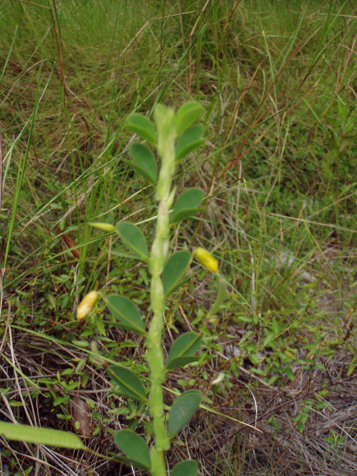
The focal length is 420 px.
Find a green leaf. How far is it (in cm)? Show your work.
Position in the image: (175, 270)
Opposite edges: (165, 294), (184, 250)
Size in the image = √((184 - 165)² + (294 - 250)²) = 48 px
True size ≈ 2.0 cm
Distance from the camera = focal length × true size / size in the image = 420 × 2.0 / 48 = 17.5 cm
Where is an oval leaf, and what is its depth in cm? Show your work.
Position in the image: (183, 410)
Opposite edges: (169, 432), (196, 389)
Size in the image = √((196 - 169)² + (432 - 389)²) = 51 px
True size ≈ 2.1 cm
Distance from the camera = focal length × true size / size in the image = 420 × 2.1 / 51 = 17.3 cm
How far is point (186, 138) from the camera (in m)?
0.183
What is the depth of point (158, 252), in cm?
16.3
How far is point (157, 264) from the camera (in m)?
0.163
